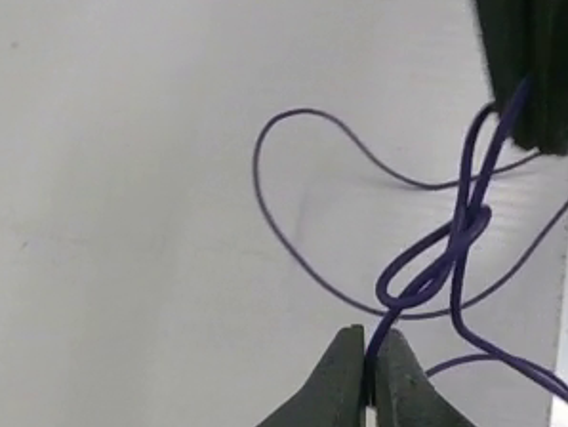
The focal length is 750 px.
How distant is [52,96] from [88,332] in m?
0.11

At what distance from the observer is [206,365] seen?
294mm

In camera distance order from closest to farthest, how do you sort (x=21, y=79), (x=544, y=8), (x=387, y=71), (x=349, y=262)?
1. (x=544, y=8)
2. (x=349, y=262)
3. (x=387, y=71)
4. (x=21, y=79)

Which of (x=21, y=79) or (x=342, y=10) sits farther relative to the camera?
(x=21, y=79)

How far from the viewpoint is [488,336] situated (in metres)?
0.27

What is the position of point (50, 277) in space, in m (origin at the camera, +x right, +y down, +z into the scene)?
(-0.096, 0.027, 0.323)

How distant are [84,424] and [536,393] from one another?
174 millimetres

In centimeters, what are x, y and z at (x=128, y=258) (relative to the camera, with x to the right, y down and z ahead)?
(-6.3, 1.9, 31.7)

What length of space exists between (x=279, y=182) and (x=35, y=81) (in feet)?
0.42

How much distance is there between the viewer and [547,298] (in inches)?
10.67

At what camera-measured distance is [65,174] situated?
33.7 centimetres

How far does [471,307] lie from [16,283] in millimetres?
188

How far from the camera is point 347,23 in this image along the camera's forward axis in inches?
12.95

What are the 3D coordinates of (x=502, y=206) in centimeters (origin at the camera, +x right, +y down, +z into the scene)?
(8.6, -0.3, 28.7)

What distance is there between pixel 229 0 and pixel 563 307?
7.82 inches

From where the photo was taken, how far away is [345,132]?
1.024 feet

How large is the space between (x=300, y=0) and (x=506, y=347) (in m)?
0.18

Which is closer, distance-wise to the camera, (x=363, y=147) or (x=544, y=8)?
(x=544, y=8)

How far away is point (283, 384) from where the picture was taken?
0.931 ft

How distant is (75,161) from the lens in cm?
33.9

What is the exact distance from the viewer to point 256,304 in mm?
297

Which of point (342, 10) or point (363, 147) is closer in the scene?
point (363, 147)

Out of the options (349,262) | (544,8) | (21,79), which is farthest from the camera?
(21,79)
